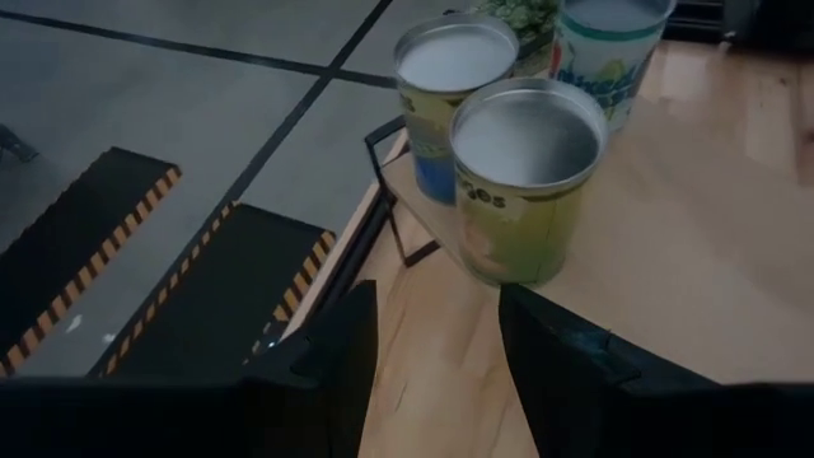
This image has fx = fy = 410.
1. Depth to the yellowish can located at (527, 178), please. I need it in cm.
16.6 centimetres.
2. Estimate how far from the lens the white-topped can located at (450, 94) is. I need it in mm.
The depth is 201 millimetres.
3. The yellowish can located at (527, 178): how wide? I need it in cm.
About 5.8 centimetres across.
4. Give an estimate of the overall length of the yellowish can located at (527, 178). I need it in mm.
Roughly 113 millimetres at its longest.
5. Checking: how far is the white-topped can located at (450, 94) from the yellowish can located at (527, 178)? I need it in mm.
It's about 64 millimetres.
